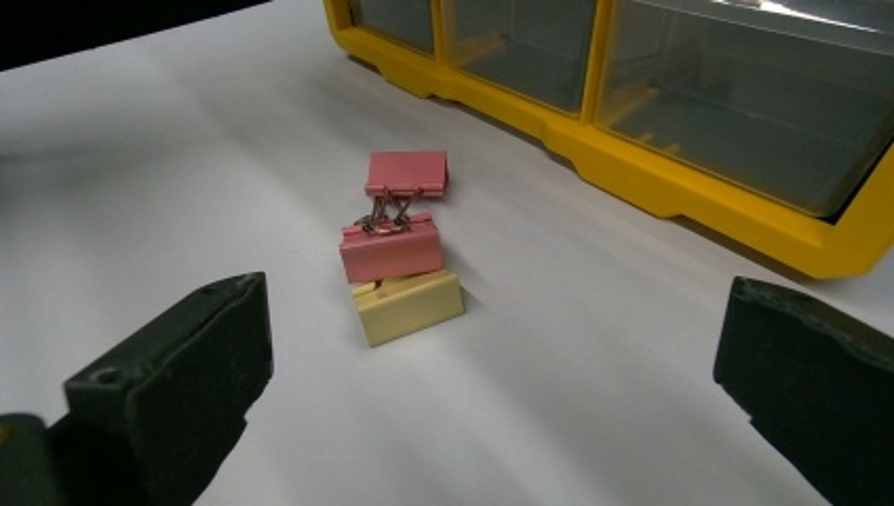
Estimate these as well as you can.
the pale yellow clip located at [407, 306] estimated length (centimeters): 4.2
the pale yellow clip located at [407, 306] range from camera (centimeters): 18.2
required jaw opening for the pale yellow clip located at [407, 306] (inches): 0.9
